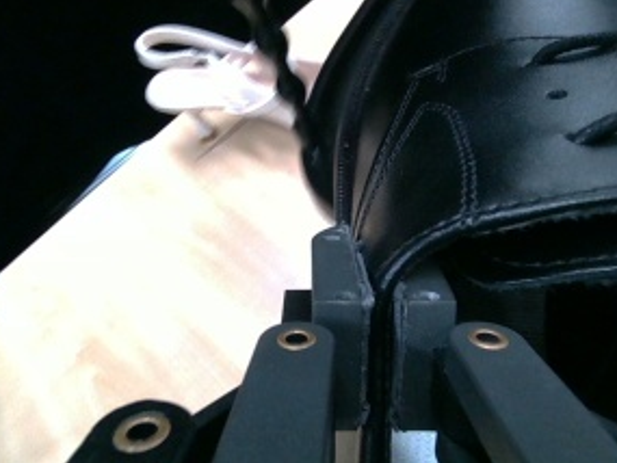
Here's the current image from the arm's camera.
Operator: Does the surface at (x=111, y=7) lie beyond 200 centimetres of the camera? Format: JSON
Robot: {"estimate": false}
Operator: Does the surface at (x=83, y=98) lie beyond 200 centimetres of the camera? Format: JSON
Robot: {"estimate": false}
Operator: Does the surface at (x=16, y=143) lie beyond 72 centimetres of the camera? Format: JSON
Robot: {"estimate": true}
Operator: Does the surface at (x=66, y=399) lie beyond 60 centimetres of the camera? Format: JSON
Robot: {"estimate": false}
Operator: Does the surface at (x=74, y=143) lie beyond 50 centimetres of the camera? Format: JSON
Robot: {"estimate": true}
